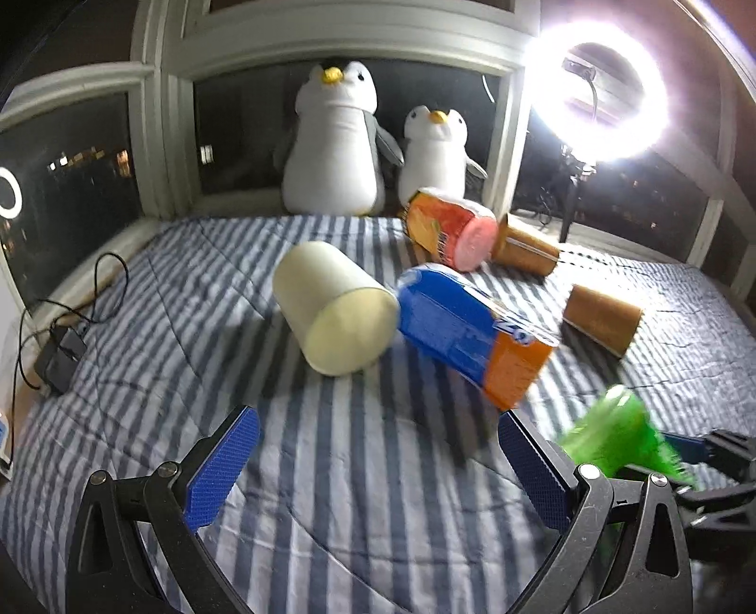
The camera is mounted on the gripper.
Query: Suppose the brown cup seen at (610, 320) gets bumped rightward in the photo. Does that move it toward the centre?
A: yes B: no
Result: B
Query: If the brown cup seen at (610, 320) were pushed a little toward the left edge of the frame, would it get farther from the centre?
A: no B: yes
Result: A
